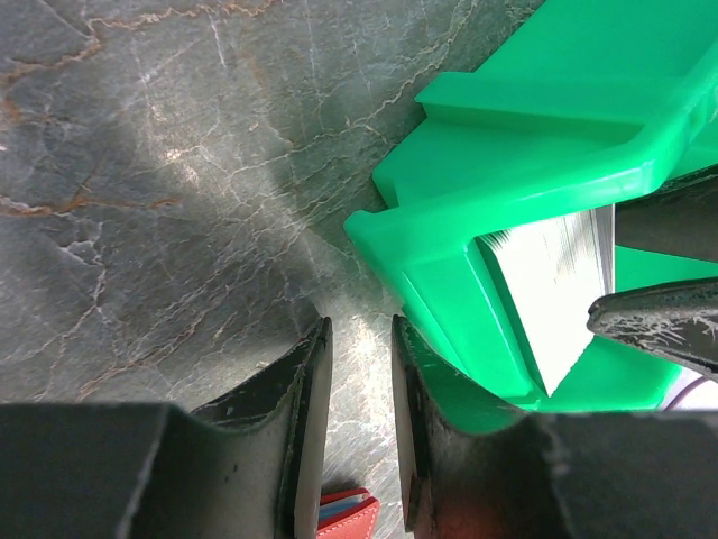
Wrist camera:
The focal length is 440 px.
What distance is there between the surface at (333, 29) and the surface at (470, 382)? I need it in inches. Round it. -> 4in
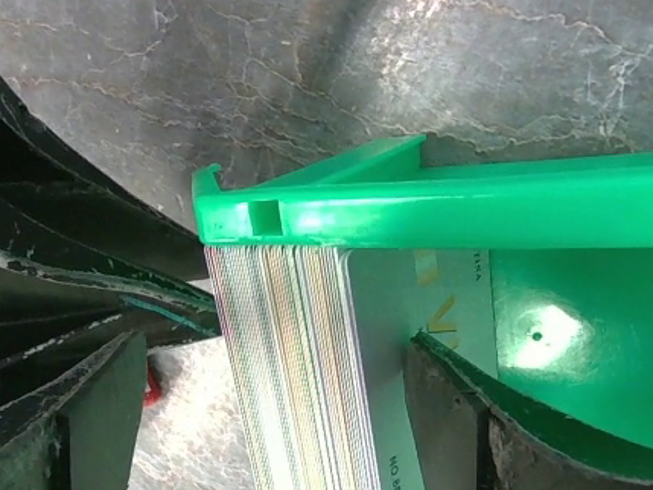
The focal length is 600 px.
What distance is there between the surface at (93, 469) and the surface at (86, 140)? I need it in inches. Round it. -> 7in
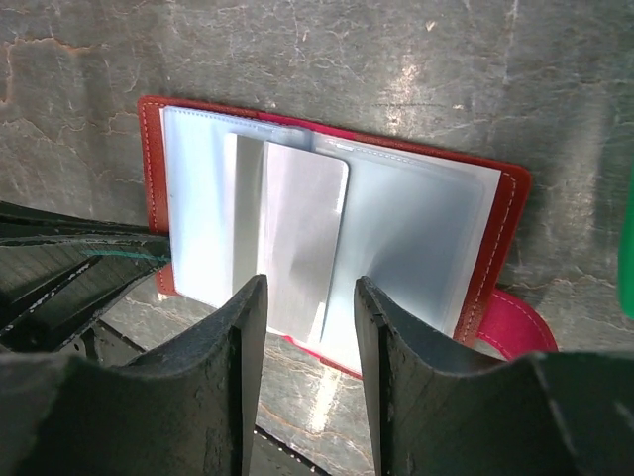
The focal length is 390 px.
What distance is there between the surface at (224, 40) and the surface at (27, 320)? I need it in inches. Round it. -> 6in
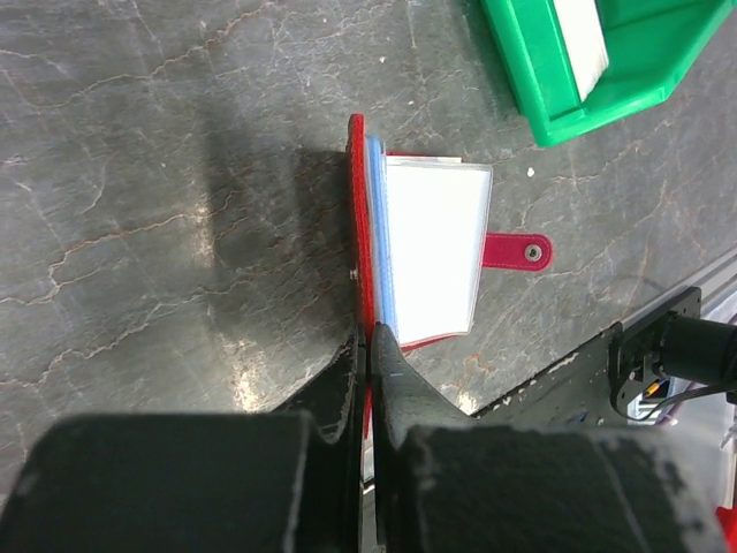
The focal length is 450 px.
What distance is there between the surface at (631, 469) and the surface at (112, 105)? I need it in inches. Round it. -> 7in
